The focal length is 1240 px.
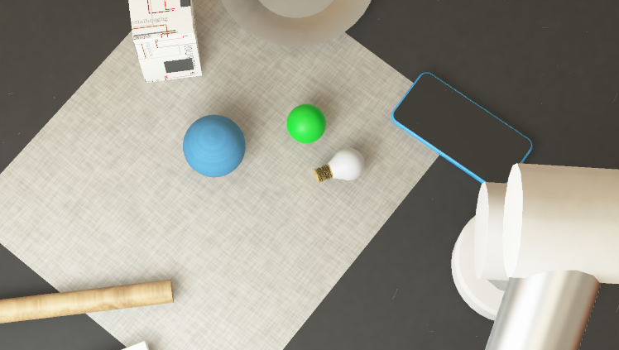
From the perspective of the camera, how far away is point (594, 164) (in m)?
1.358

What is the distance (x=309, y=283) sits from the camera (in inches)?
51.72

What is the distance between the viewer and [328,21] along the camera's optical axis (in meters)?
1.389

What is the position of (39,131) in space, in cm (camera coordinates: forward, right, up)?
(135.8, -29.6, 4.8)

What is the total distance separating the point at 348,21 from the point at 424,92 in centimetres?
11.7

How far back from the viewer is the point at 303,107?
1.331m

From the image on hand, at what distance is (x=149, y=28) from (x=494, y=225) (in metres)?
0.408

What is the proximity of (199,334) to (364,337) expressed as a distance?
0.173m

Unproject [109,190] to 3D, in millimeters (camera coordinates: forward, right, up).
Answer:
(1340, -216, -17)

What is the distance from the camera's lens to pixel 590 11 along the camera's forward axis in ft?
4.628

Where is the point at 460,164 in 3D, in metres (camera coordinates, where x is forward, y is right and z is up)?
(1.346, 0.164, 0.012)

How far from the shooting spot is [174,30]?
1.268m

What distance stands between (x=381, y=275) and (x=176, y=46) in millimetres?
323

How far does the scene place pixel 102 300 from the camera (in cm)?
128.0

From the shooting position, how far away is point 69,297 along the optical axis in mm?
1280

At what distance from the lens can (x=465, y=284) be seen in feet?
4.204
